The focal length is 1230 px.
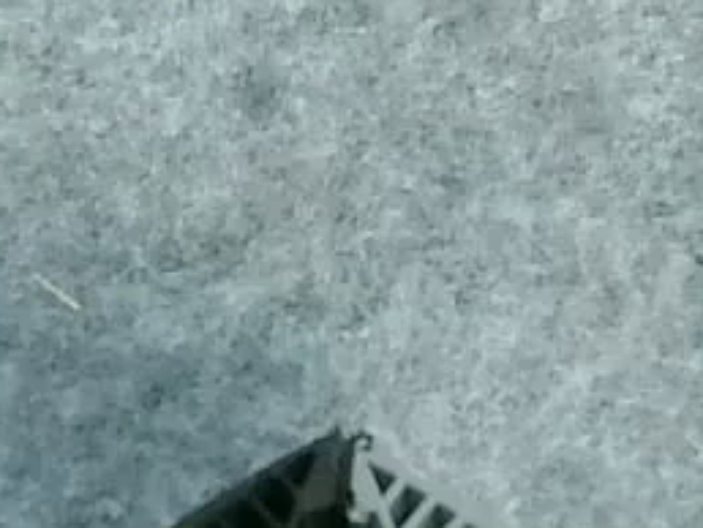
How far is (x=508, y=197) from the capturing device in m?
0.14

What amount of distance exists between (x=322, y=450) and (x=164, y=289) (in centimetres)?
3.1

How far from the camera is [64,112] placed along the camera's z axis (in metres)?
0.15

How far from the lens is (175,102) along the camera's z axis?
0.15 m

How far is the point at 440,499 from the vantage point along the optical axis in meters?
0.11

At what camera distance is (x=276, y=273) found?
0.14 metres

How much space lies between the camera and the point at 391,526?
108mm

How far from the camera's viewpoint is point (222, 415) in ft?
0.47

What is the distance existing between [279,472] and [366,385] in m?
0.02

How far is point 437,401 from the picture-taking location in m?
0.14

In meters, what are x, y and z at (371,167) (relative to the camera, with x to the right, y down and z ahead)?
(0.002, -0.011, 0.144)

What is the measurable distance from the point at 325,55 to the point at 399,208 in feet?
0.07

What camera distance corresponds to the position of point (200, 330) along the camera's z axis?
0.470 ft

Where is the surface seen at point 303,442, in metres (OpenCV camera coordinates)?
(-0.005, 0.020, 0.141)

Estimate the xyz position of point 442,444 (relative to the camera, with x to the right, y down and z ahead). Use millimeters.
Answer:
(10, 21, 140)

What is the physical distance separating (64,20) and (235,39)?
2.0 cm
